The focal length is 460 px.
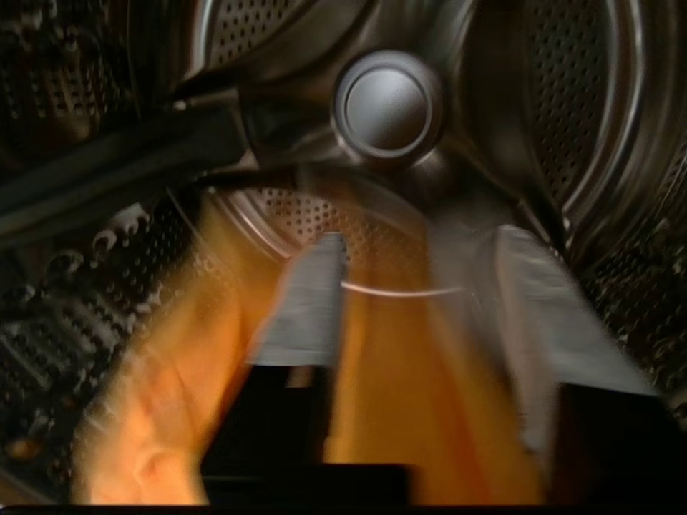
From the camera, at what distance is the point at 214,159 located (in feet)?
1.895

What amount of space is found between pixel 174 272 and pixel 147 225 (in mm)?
61

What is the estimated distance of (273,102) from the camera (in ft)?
1.911

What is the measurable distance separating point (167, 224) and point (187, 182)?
0.060m

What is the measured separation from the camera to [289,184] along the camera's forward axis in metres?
0.612

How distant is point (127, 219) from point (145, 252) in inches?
1.52

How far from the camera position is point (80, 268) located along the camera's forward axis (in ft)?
1.483

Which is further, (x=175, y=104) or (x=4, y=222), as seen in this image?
(x=175, y=104)

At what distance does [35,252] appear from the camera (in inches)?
16.31

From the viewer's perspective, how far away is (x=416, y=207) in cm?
58.3

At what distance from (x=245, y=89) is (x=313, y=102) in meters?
0.084

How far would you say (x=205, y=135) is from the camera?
557mm

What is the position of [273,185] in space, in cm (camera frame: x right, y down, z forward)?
(-9.2, -9.5, 61.5)

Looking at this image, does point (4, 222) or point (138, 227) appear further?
point (138, 227)

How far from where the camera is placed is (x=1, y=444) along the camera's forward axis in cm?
27.7

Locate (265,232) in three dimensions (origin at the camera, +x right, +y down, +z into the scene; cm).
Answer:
(-10.1, -3.2, 60.6)

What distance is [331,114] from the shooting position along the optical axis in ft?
1.879

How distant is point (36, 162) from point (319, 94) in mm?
307

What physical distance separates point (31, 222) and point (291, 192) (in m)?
0.293

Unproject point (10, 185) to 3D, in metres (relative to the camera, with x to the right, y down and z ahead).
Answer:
(-0.258, -0.056, 0.375)
